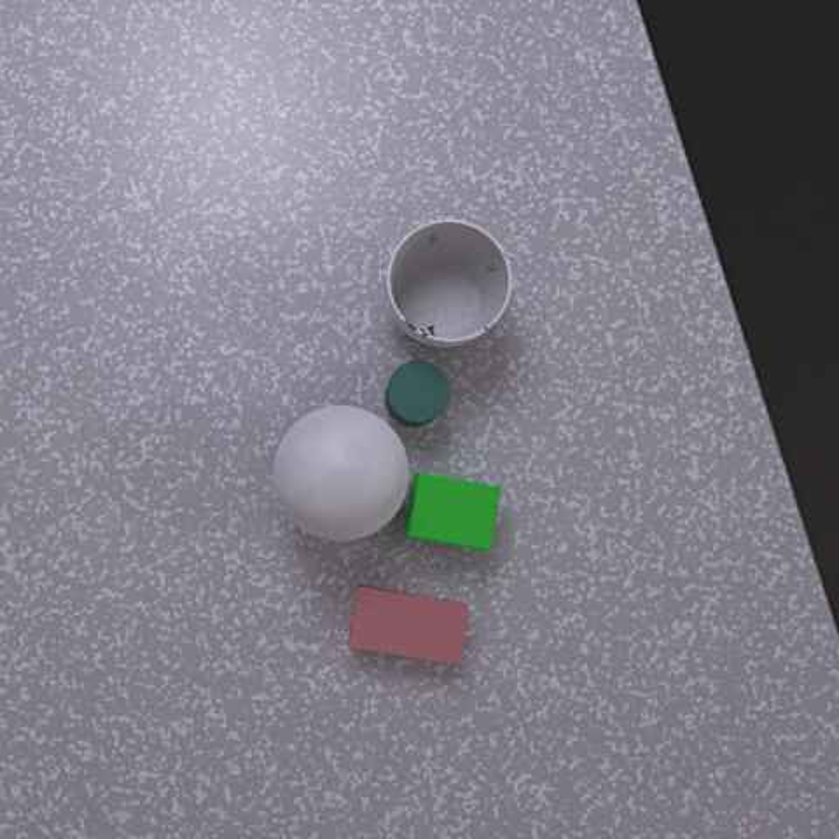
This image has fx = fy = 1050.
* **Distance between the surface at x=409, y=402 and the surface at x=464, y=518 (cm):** 6
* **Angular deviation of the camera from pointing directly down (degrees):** 8
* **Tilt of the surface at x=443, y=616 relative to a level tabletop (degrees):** 0
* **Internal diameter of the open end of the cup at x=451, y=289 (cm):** 6
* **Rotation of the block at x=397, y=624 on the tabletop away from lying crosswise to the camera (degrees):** 9
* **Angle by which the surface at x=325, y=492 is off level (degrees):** 23
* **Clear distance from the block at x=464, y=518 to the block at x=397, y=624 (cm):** 3
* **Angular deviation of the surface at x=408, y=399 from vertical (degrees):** 90
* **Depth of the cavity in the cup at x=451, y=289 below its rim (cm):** 4
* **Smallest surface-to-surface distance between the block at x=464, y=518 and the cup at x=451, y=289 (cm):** 6
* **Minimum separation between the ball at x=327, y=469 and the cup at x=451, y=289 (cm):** 4
